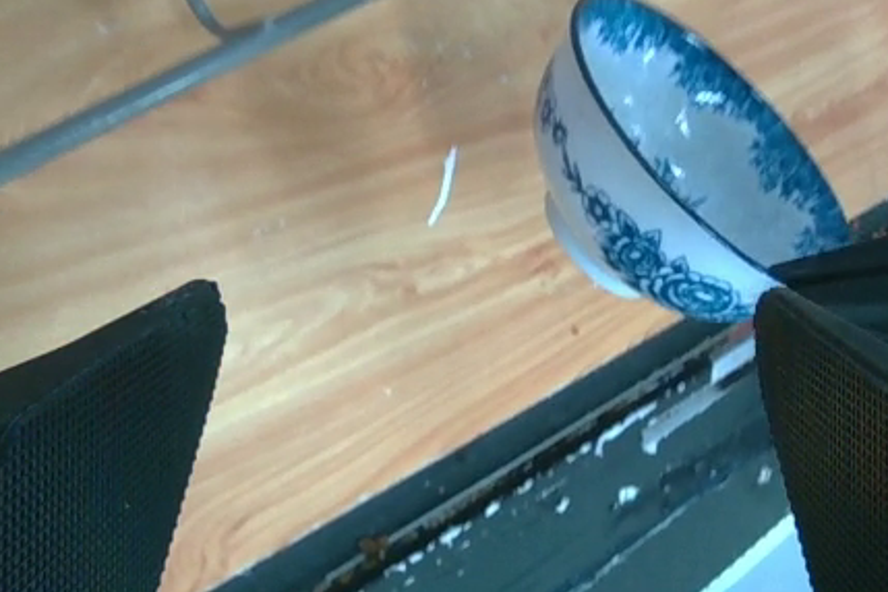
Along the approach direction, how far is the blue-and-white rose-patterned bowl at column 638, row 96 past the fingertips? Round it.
Something like 6 inches.

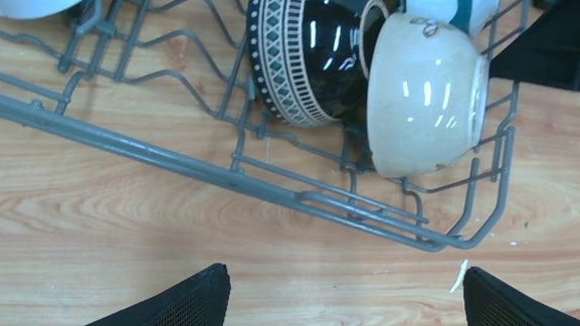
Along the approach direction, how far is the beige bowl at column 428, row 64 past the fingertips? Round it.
Something like 6 inches.

